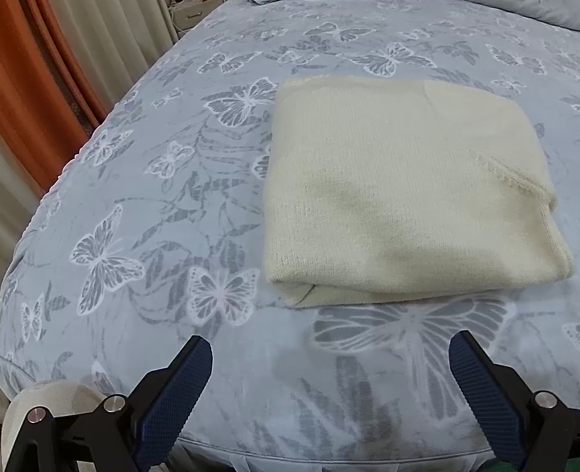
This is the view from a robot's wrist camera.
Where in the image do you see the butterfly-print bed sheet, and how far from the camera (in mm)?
(174, 199), 344 mm
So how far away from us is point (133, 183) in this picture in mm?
383 mm
